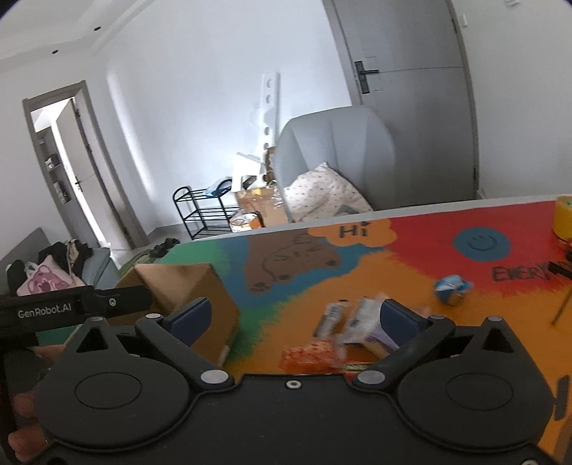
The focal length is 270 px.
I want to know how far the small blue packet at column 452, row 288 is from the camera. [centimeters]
Around 24.3 cm.
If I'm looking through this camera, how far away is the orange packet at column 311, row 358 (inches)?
Around 9.4 in.
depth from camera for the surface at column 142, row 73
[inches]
Around 73.7 in.
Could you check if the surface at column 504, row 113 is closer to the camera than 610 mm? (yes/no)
No.
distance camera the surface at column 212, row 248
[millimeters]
Around 562 mm.
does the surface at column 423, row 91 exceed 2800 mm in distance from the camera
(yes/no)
No.
